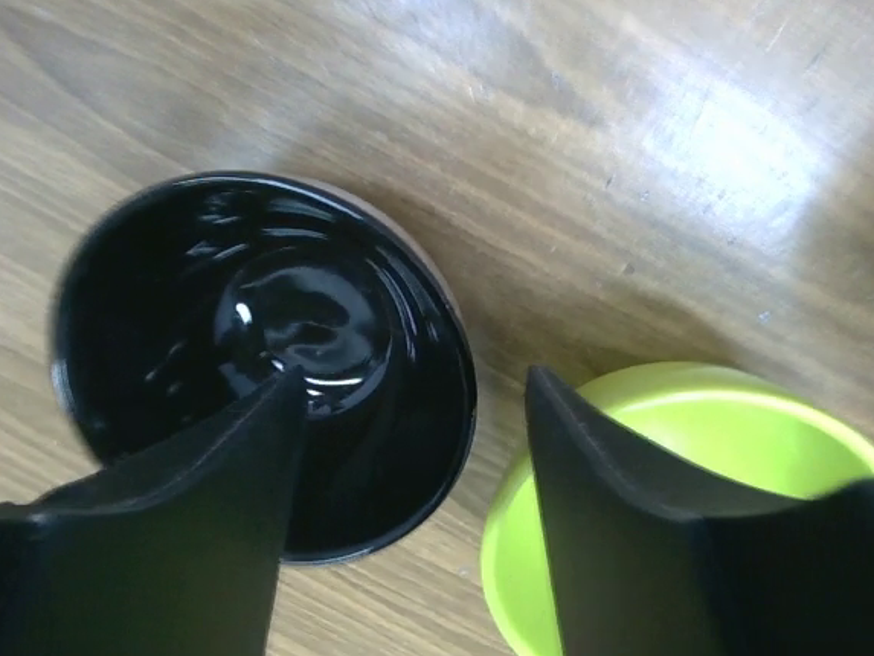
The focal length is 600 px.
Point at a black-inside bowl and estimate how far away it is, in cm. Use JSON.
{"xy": [215, 282], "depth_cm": 18.7}
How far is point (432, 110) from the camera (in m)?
0.181
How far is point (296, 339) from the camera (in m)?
0.199
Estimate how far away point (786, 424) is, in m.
0.155
